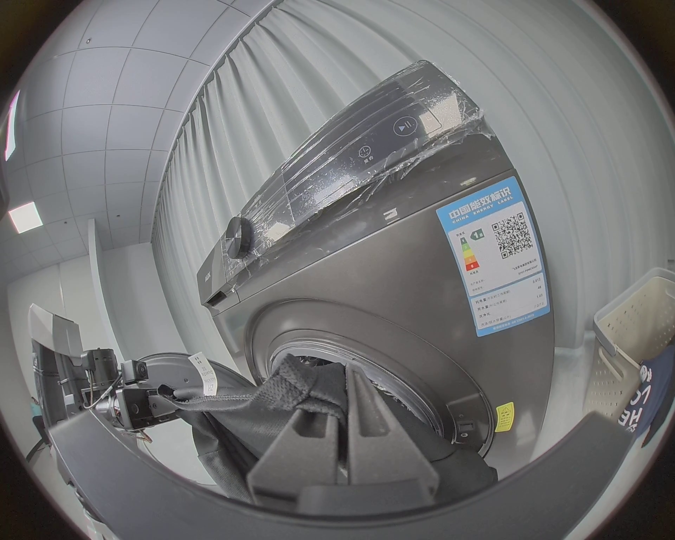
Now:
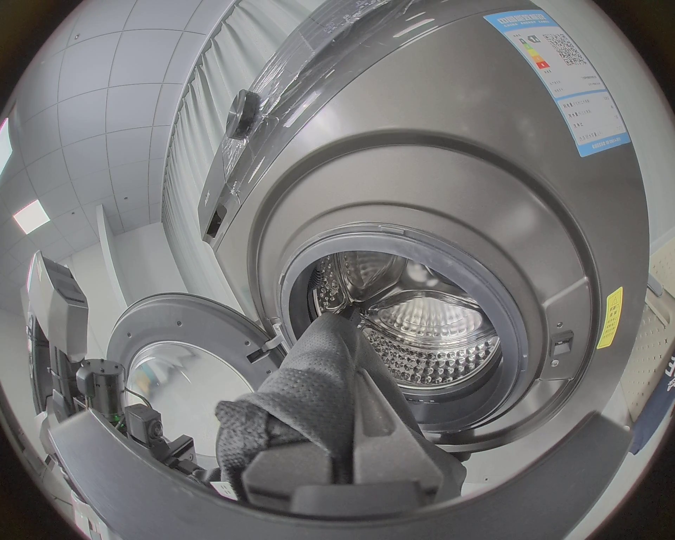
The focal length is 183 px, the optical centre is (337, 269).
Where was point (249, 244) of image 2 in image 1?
[245, 328]
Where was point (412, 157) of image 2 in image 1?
[356, 320]
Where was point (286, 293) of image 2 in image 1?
[275, 367]
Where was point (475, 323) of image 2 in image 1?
hidden
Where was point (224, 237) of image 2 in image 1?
[223, 312]
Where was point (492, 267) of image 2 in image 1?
[407, 383]
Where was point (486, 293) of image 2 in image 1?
[403, 396]
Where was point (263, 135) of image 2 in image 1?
[257, 265]
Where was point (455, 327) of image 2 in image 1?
hidden
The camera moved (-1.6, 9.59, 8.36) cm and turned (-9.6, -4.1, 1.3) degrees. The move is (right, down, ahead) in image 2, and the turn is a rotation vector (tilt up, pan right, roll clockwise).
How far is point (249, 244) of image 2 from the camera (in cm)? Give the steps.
Match in image 1: (245, 328)
Lens distortion: too large to triangulate
Estimated depth ≈ 25.4 cm
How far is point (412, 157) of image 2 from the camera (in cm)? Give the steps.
Match in image 1: (356, 320)
Lens distortion: too large to triangulate
Estimated depth ≈ 10.6 cm
